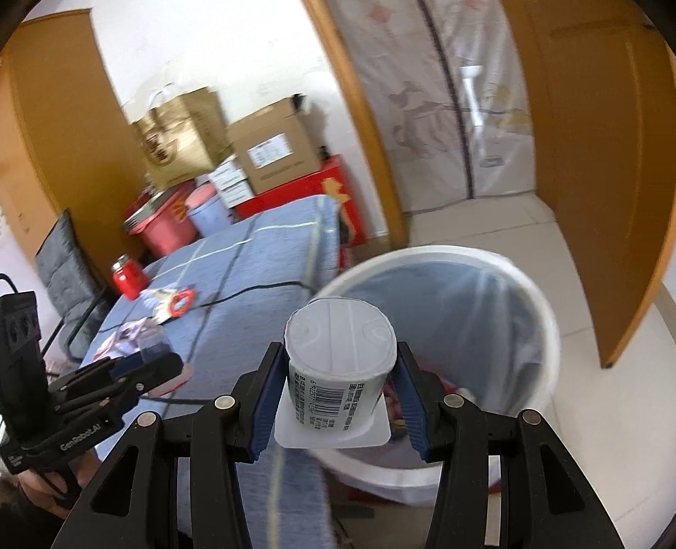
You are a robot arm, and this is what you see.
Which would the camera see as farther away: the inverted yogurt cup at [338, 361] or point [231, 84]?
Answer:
Point [231, 84].
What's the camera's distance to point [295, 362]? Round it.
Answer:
10 cm.
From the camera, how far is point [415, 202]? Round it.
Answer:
134 cm.
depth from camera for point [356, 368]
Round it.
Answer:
10 cm.
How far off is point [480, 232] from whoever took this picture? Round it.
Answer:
109 cm.
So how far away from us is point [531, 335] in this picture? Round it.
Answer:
19 cm.
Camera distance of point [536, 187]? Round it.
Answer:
111 cm.
